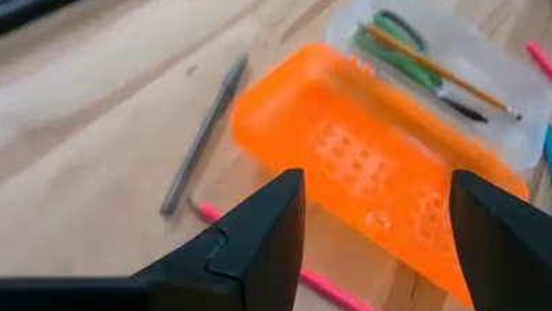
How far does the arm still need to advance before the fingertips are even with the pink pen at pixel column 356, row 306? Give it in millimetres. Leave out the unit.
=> 132
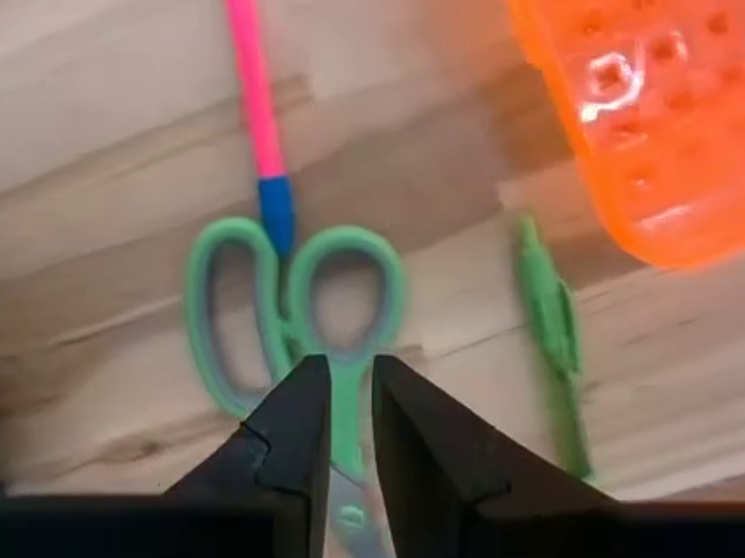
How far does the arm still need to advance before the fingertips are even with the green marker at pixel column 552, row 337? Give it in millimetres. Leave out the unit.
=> 86
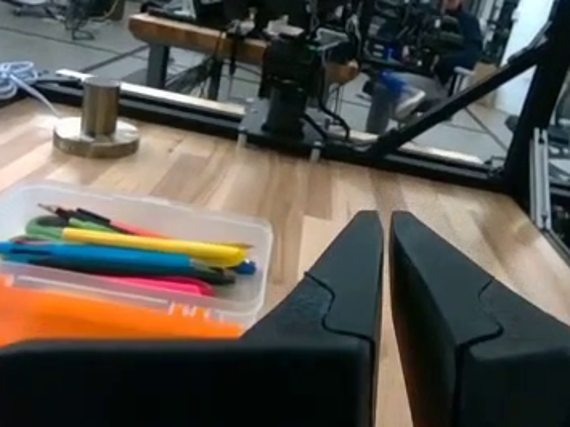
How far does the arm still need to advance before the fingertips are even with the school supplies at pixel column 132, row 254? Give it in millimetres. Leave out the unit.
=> 248
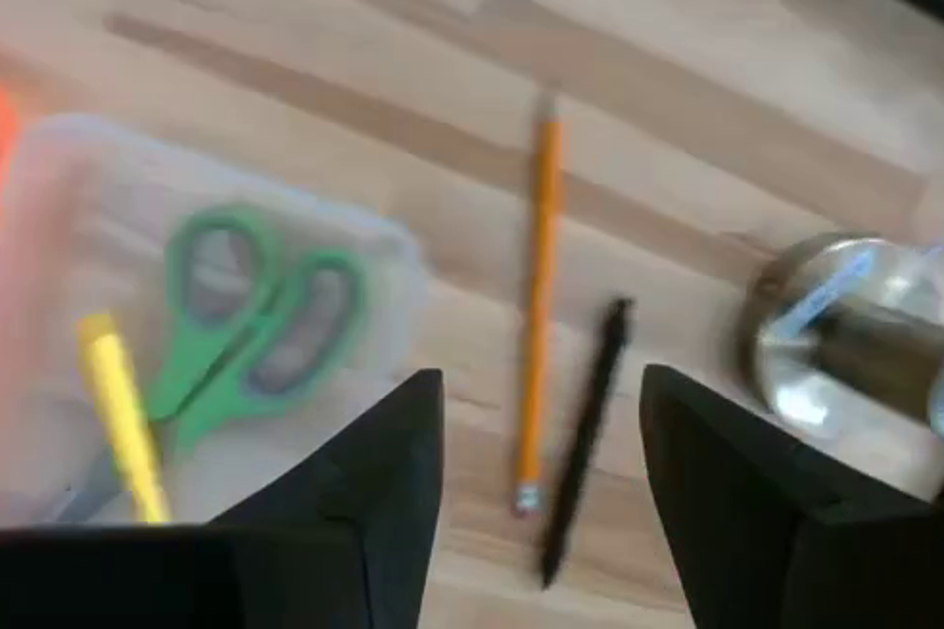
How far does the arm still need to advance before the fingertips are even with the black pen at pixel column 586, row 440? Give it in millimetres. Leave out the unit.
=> 143
